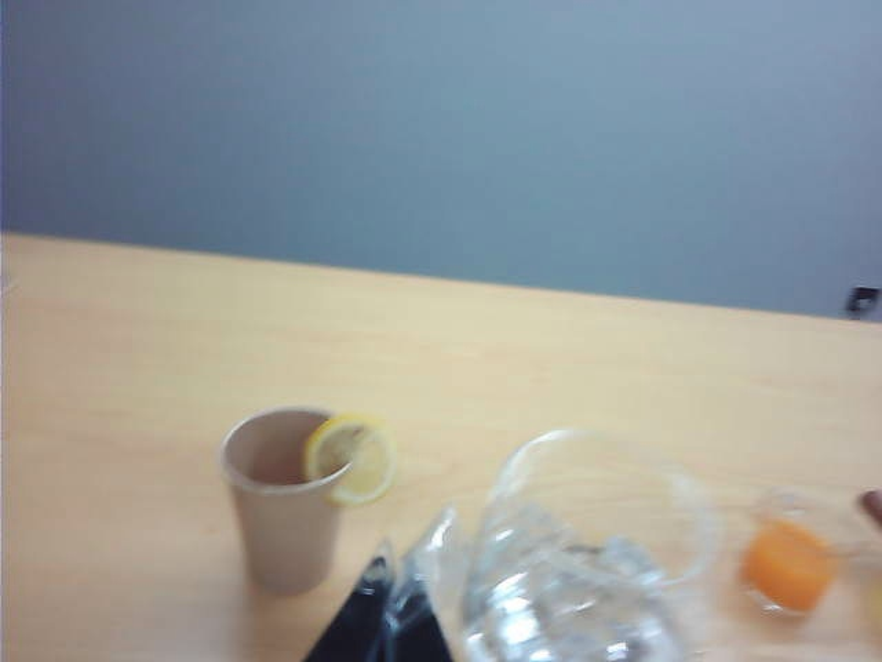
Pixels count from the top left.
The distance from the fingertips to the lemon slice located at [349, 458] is 256 millimetres.
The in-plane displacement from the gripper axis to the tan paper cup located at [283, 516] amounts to 82 millimetres left and 166 millimetres down.
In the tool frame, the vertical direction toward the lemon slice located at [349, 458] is down.
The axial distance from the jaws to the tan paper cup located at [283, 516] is 178 millimetres.
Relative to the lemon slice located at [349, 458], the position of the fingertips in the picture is lower.
